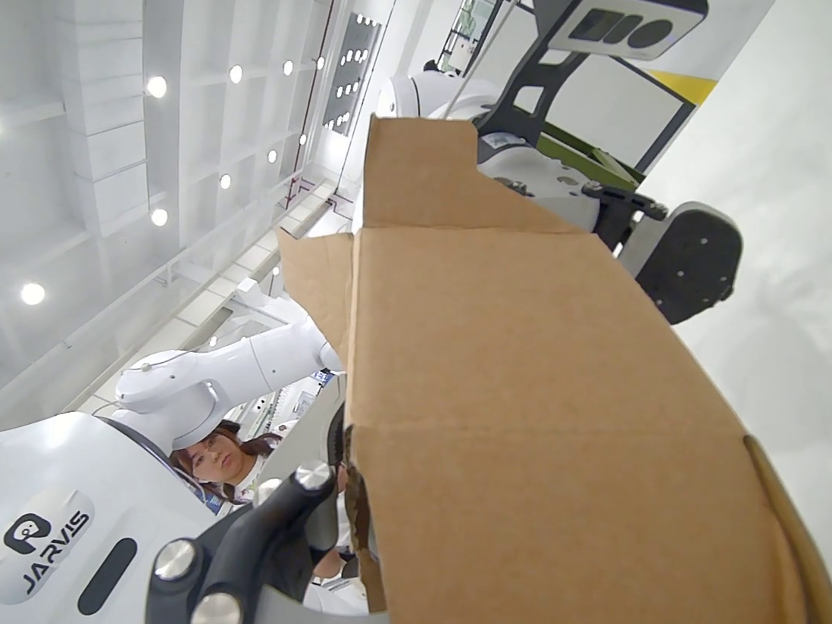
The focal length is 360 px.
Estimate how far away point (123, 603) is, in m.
0.32
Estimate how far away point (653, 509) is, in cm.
6.0
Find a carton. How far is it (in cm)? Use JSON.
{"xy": [533, 422], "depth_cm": 7.0}
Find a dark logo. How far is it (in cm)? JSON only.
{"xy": [31, 525], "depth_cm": 29.1}
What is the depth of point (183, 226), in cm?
499.8
